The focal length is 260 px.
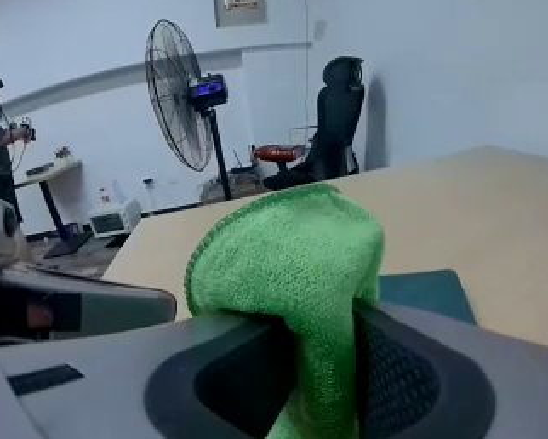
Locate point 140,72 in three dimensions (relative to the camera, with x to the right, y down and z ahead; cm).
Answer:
(-124.5, -124.1, 200.3)

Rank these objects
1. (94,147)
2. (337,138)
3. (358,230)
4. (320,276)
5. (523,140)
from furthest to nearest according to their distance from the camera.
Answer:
(94,147) → (337,138) → (523,140) → (358,230) → (320,276)

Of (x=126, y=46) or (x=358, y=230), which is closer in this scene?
(x=358, y=230)

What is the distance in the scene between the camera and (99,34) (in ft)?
5.75

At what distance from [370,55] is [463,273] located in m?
1.53

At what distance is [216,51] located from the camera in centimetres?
195.1

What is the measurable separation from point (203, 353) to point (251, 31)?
245.6 cm

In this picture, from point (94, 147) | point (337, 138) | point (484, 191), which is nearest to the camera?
point (484, 191)

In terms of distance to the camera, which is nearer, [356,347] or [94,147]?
[356,347]

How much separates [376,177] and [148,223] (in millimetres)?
510

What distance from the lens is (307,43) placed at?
6.432 ft

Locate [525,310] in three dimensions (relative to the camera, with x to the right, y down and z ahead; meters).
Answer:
(0.217, 0.095, 0.165)

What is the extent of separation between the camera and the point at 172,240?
0.45m

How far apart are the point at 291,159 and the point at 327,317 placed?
136.9cm

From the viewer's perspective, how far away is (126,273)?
0.38 metres

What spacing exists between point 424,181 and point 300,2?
224.9cm

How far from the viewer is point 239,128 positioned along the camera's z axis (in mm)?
2308

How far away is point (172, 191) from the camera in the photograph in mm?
2518

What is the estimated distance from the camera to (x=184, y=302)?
0.988 feet

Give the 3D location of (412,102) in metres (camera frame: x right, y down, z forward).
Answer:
(0.673, -0.564, 1.055)

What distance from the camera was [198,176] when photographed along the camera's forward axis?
2476mm

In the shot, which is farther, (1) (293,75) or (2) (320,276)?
(1) (293,75)

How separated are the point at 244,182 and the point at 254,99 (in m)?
0.76
